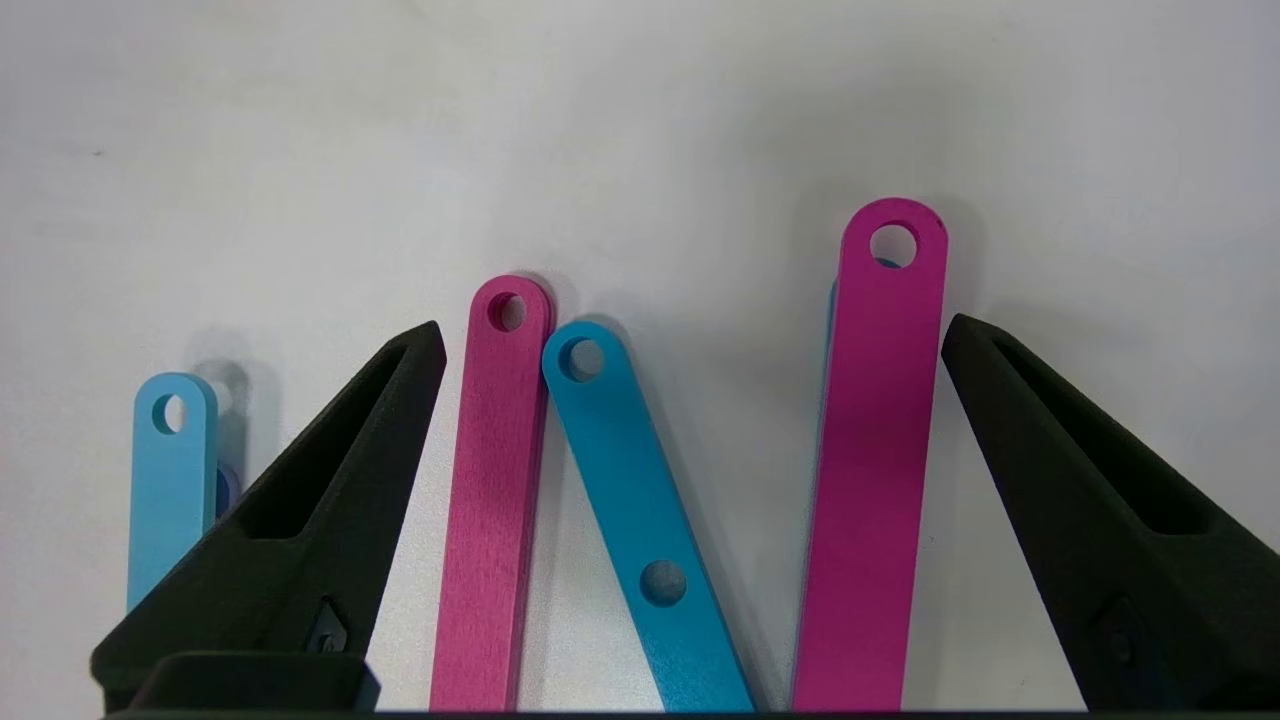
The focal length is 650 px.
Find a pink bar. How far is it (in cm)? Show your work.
Position in the image: (855, 613)
Edge pixels: (819, 451), (925, 462)
Size in pixels = √((925 − 819)² + (462 − 451)²) = 107 px
Physical size ≈ 2.0 cm
Depth = focal length × physical size ÷ size in pixels = 650 × 2.0 ÷ 107 = 12.1 cm
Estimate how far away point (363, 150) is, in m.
0.162
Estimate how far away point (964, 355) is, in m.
0.118
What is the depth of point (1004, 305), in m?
0.135
